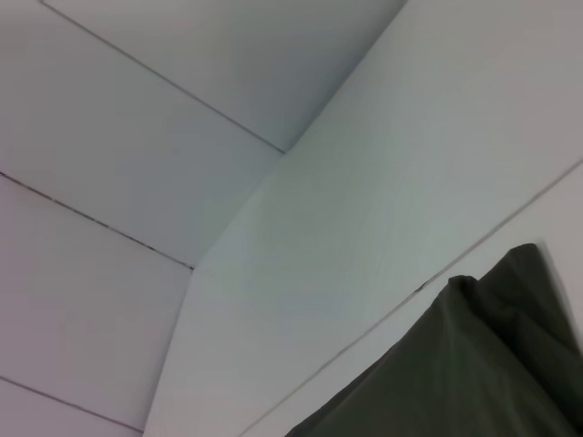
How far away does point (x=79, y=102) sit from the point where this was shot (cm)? Roughly 96.0 centimetres
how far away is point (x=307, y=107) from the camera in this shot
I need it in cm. Roughly 97.3 centimetres
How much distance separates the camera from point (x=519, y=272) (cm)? Roughly 35.9 centimetres
